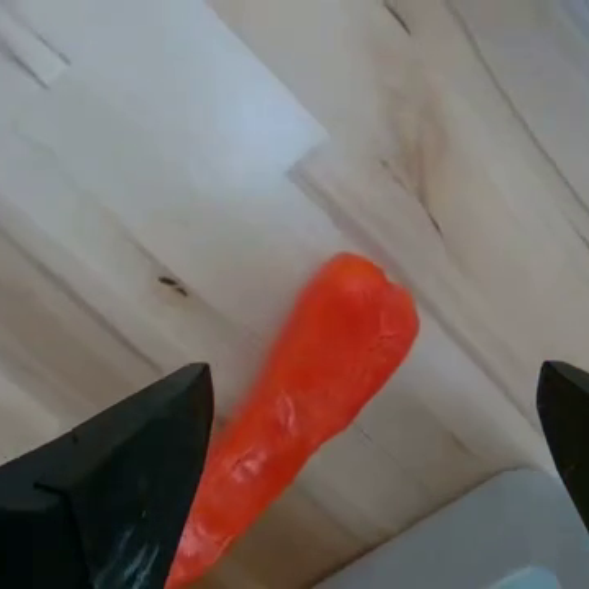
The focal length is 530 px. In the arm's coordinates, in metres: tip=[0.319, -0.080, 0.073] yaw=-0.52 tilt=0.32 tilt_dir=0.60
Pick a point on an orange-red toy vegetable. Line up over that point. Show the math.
Orange-red toy vegetable: at (350, 328)
Going straight down, the gripper lands at: (340, 351)
Offset right in the image ≈ 0.003 m
Offset up in the image ≈ 0.006 m
Image right, in the arm's axes = (cos(yaw), sin(yaw)) = (cos(-0.52), sin(-0.52)) = (0.868, -0.497)
Image up, in the arm's axes = (-sin(yaw), cos(yaw)) = (0.497, 0.868)
Move = offset right × image right + offset up × image up = 0.003 × (0.868, -0.497) + 0.006 × (0.497, 0.868) = (0.006, 0.004) m
Target = tip + move = (0.319, -0.080) + (0.006, 0.004) = (0.325, -0.076) m
Length of the move = √(0.006² + 0.004²) = 0.007 m
Lined up to begin with (within 0.02 m)? 0.007 < 0.02, so yes
